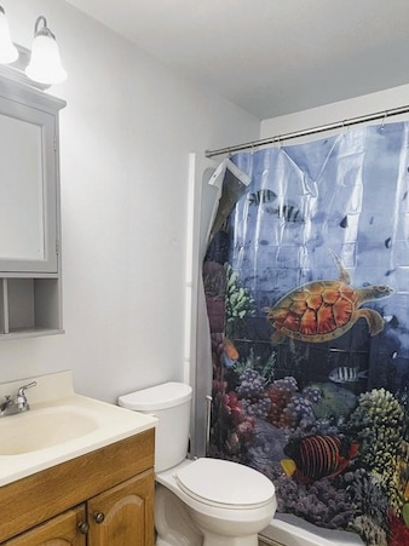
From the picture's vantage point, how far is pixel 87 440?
111 cm

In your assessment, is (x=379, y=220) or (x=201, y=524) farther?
(x=379, y=220)

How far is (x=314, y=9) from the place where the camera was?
1803 mm

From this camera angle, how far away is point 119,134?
72.2 inches

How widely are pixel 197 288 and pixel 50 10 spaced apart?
4.53ft

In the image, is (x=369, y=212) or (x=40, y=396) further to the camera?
(x=369, y=212)

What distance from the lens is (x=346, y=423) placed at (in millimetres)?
1829

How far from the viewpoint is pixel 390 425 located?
173cm

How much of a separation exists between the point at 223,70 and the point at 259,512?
2039mm

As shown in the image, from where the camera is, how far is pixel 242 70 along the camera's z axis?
221 cm

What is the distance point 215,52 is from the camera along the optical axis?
6.68 feet

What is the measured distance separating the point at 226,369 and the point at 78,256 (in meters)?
1.00

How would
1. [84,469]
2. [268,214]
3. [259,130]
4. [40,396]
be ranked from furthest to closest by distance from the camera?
[259,130] > [268,214] > [40,396] > [84,469]

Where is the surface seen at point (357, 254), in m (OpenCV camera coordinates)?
(0.63, -0.05, 1.88)

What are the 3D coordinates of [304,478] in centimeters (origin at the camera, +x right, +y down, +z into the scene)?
(46, 99, 188)

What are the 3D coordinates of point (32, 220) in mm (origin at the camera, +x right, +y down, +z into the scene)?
(-590, -168, 1333)

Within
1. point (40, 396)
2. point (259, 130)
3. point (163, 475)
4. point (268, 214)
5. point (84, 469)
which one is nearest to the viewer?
point (84, 469)

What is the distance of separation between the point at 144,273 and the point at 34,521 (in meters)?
1.23

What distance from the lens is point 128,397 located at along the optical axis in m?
1.76

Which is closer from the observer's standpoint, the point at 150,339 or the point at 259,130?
the point at 150,339

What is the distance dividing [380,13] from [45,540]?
86.6 inches

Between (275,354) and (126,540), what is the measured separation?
3.63ft

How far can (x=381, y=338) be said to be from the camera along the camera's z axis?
179 centimetres
